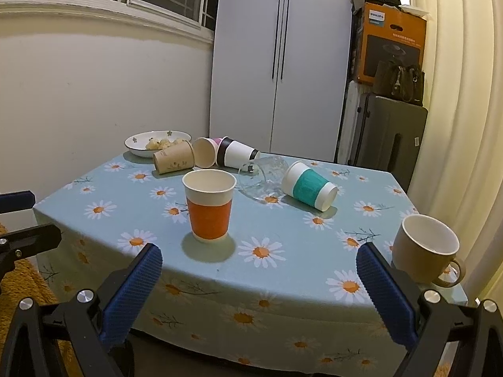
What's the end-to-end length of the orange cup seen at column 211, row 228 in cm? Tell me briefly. Looks like 10.3 centimetres.
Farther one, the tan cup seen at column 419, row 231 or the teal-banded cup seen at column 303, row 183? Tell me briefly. The teal-banded cup is the farther one.
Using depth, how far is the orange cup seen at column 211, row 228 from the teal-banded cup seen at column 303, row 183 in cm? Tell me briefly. roughly 19.5 centimetres
